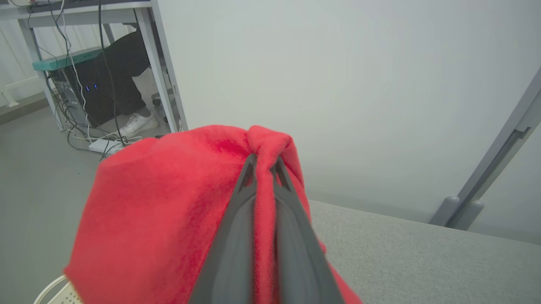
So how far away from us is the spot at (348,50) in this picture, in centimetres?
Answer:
The camera is 50.6 cm from the spot at (348,50).
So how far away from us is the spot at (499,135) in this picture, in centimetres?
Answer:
The camera is 49.0 cm from the spot at (499,135).
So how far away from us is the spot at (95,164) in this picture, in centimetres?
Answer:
The camera is 118.4 cm from the spot at (95,164).
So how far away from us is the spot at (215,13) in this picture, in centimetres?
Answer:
The camera is 55.2 cm from the spot at (215,13).
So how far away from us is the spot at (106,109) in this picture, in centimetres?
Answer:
The camera is 148.0 cm from the spot at (106,109).
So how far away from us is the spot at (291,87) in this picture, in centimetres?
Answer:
The camera is 60.4 cm from the spot at (291,87).
